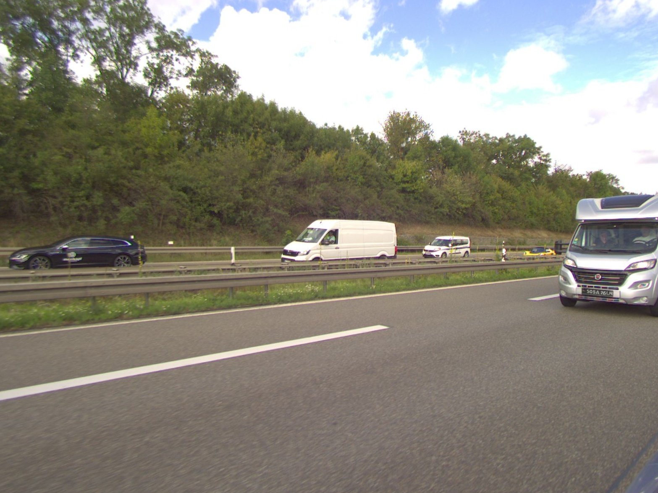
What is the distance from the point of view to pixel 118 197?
25.1 metres

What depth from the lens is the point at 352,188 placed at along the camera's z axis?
124 feet

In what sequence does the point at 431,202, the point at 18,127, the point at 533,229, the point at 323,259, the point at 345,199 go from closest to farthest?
the point at 323,259 → the point at 18,127 → the point at 345,199 → the point at 431,202 → the point at 533,229

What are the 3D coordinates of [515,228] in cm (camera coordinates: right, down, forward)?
(2681, -254, 5921)

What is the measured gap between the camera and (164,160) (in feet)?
96.8

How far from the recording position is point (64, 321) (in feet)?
25.1

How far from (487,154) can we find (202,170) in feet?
168

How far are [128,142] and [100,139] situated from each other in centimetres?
226

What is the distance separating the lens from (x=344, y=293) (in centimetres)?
1199

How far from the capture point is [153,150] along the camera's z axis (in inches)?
1095

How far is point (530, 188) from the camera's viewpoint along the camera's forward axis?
67.6 metres

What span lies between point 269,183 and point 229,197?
4849mm

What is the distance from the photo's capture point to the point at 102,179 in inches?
955

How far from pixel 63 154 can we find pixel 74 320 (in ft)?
67.0

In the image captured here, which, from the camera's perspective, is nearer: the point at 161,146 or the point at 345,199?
the point at 161,146

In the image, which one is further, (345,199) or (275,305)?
(345,199)

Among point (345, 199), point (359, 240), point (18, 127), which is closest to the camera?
point (359, 240)

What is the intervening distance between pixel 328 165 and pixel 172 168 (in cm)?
1474

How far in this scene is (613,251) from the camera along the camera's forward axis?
9.18 meters

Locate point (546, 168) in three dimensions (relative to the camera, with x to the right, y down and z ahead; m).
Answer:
(38.26, -13.27, 72.32)

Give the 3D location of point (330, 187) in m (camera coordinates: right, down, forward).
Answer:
(0.17, -4.92, 36.20)

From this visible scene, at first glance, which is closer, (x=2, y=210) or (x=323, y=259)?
(x=323, y=259)

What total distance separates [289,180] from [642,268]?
91.0 feet
